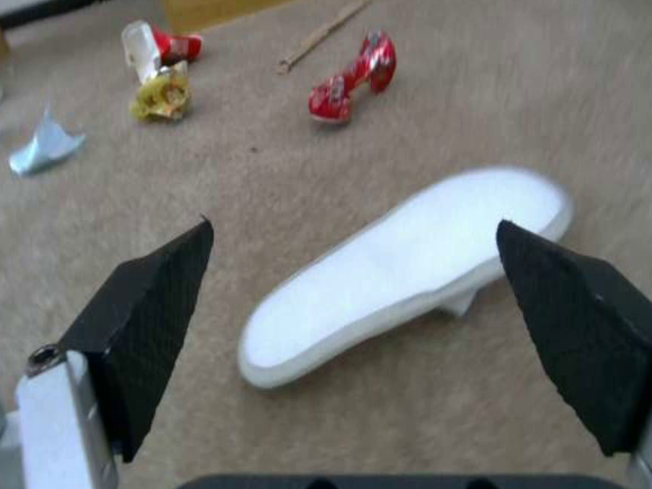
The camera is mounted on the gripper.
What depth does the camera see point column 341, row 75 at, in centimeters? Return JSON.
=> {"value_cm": 45.2}
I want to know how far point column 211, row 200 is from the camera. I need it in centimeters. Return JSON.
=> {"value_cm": 41.2}
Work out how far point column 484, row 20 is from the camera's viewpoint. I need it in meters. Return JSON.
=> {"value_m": 0.550}
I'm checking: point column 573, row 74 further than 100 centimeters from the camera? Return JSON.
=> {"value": false}
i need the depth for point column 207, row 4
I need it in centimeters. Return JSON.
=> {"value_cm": 81.5}
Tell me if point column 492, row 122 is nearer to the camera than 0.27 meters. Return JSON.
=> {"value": false}
